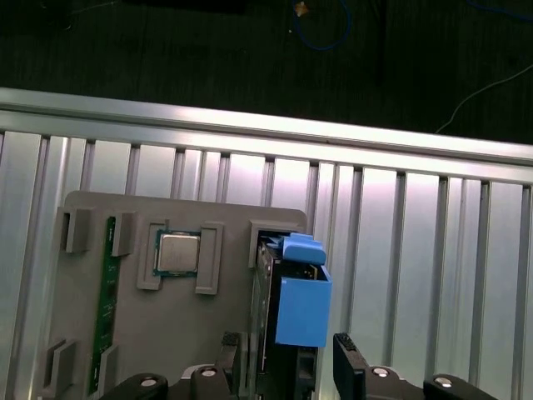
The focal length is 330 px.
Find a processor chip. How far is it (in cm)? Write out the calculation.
Location: (176, 247)
Edges: (174, 276), (178, 232)
Apparent span = sqrt((178 - 174)^2 + (276 - 232)^2) = 44 px
Physical span: about 3.6 cm
Distance = focal length * physical span / apparent span = 330 * 3.6 / 44 = 27.0 cm
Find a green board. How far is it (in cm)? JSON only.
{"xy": [102, 342], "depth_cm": 25.1}
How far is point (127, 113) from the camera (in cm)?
28.4
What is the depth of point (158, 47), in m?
1.09
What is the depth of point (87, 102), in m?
0.28
